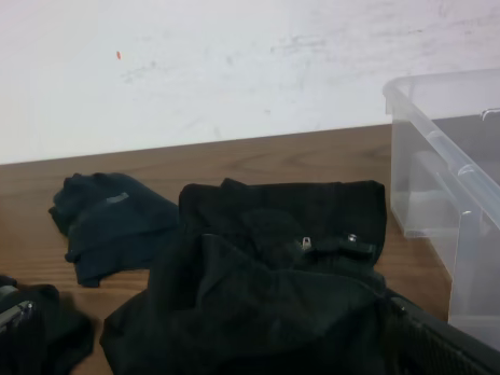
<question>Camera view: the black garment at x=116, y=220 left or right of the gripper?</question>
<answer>Left.</answer>
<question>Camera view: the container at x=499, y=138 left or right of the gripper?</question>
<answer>Right.</answer>
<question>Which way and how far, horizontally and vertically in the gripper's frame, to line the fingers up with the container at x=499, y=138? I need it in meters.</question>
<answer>0.302 metres right, 0.032 metres down.</answer>
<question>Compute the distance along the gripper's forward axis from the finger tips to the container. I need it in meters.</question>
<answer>0.273 metres.</answer>
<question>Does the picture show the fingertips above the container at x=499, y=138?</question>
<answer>No.</answer>
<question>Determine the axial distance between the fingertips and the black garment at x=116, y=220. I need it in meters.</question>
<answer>0.269 metres.</answer>
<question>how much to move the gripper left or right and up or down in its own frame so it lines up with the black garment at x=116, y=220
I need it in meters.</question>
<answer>0.098 metres left, 0.126 metres down.</answer>
